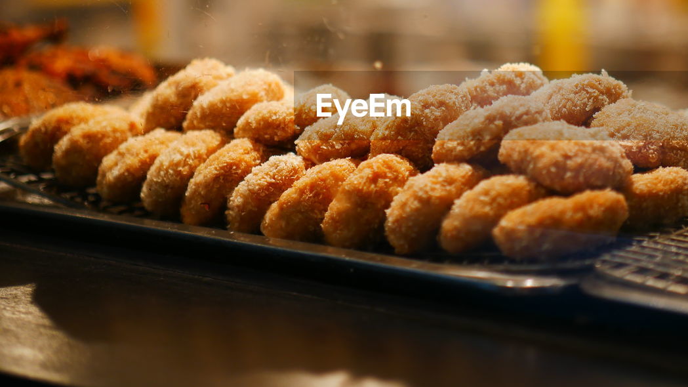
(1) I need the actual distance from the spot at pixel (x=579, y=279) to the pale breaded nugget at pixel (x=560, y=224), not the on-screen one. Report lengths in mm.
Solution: 41 mm
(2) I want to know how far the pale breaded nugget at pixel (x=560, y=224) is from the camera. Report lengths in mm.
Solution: 672 mm
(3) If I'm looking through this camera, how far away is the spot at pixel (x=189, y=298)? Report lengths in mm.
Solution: 713 mm
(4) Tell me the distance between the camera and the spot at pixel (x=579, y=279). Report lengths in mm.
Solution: 646 mm
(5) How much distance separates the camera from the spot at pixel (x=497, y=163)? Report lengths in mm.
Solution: 731 mm
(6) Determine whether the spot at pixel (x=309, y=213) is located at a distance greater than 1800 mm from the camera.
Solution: No
